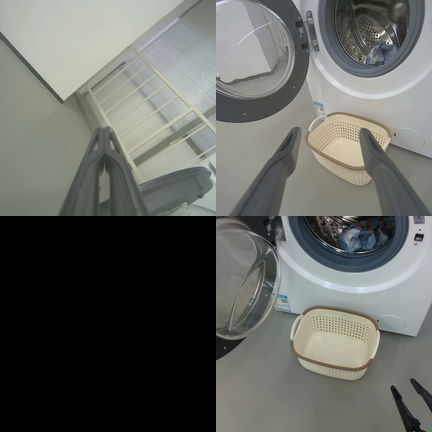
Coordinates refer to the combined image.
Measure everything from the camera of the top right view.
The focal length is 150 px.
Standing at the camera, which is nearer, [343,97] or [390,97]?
[390,97]

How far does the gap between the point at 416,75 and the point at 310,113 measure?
611mm

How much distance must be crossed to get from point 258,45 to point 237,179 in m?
0.53

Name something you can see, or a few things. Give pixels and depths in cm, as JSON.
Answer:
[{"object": "basket", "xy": [340, 163], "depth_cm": 40.6}]

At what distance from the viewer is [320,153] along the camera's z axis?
458 millimetres

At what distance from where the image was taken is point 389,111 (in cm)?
49.0

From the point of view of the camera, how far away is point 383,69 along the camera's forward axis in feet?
1.46

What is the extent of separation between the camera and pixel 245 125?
930 millimetres

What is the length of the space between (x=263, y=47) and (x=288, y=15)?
0.443 ft

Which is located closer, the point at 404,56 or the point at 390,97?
the point at 404,56

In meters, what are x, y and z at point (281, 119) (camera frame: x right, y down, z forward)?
(-0.259, 0.071, 0.903)

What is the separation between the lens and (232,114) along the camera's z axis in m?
0.46

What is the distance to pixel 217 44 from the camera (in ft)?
1.17

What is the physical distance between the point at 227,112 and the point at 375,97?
474mm

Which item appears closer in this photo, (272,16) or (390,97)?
(272,16)

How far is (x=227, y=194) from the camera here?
0.55 m

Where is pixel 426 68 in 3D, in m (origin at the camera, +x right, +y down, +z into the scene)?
(0.259, -0.100, 0.366)

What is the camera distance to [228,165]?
67.5 centimetres
